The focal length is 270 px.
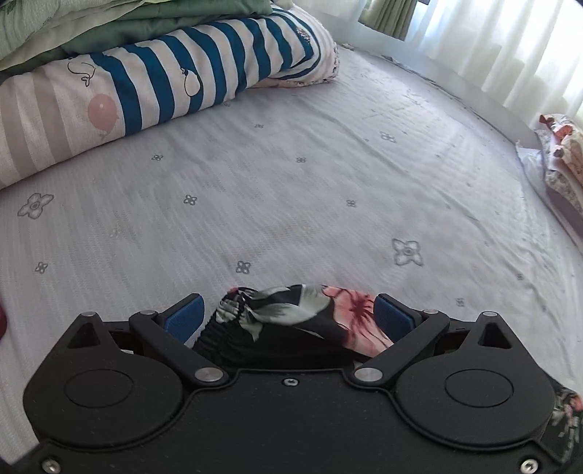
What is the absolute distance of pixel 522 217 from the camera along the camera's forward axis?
0.445m

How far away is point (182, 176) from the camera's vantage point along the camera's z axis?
0.252 m

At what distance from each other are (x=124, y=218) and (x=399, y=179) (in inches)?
13.24

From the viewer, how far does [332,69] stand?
0.531 meters

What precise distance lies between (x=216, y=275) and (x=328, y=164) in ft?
0.659

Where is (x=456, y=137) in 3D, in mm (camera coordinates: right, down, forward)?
(446, -249, 609)

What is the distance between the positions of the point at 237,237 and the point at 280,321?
97 mm

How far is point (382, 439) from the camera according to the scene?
3.8 centimetres

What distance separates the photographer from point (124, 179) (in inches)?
9.07

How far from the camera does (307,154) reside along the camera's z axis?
0.331 m

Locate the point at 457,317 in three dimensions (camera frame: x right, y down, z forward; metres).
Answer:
(0.166, 0.088, 0.226)

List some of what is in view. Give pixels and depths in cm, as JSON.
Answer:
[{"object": "pale grey bedsheet", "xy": [291, 182], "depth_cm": 28.9}, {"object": "blue-striped rolled quilt", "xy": [164, 84], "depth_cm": 26.3}]

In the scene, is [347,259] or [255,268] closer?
[255,268]

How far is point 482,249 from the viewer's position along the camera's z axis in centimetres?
31.2

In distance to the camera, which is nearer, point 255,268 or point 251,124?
point 255,268

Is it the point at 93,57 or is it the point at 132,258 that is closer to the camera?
the point at 132,258

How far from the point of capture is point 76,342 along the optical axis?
6.4 centimetres

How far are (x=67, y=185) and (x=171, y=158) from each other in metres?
0.120
